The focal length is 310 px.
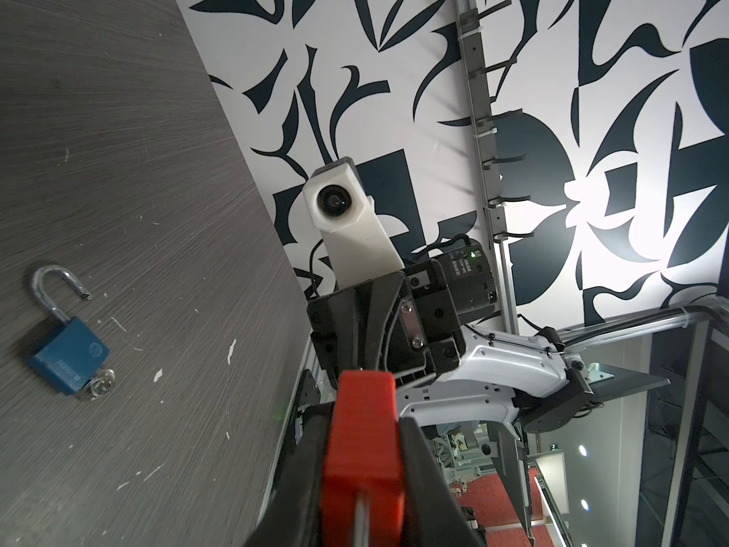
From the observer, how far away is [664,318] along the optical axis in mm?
747

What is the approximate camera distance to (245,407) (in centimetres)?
39.3

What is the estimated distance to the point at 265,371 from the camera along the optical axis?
46.0 centimetres

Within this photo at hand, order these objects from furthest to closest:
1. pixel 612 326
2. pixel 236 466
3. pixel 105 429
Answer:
pixel 612 326, pixel 236 466, pixel 105 429

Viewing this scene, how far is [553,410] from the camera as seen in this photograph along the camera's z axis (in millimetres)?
402

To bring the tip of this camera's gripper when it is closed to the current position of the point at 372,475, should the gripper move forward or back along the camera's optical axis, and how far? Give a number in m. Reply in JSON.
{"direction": "back", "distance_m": 0.021}

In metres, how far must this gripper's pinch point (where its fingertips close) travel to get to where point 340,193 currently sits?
0.131

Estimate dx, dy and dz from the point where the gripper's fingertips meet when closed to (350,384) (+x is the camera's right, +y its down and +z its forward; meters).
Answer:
(-0.002, -0.012, 0.010)

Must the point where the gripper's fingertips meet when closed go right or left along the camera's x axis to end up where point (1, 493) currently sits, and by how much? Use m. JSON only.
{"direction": "left", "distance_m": 0.199}

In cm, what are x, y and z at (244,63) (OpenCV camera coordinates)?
(-22.2, -36.4, 54.8)

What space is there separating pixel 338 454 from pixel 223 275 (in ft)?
1.257

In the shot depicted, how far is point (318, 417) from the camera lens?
0.295 ft

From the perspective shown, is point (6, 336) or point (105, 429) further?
point (105, 429)

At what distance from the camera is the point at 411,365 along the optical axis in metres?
0.189

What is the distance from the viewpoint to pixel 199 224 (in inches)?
15.32

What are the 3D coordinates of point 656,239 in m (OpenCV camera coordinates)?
(0.644, -0.070, 0.685)

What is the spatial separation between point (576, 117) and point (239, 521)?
79.5cm

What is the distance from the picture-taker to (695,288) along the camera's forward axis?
28.95 inches

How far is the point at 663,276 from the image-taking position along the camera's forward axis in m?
0.725

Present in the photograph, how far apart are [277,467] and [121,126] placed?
429 mm

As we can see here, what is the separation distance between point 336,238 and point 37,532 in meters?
0.240

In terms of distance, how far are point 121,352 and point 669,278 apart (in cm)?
102.9

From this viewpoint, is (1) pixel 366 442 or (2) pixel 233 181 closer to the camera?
(1) pixel 366 442

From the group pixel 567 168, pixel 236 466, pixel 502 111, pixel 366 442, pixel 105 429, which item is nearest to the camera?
pixel 366 442

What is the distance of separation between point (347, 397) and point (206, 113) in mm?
517

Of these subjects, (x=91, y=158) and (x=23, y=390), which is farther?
(x=91, y=158)

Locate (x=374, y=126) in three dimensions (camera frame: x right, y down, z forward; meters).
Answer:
(0.020, -0.271, 0.595)
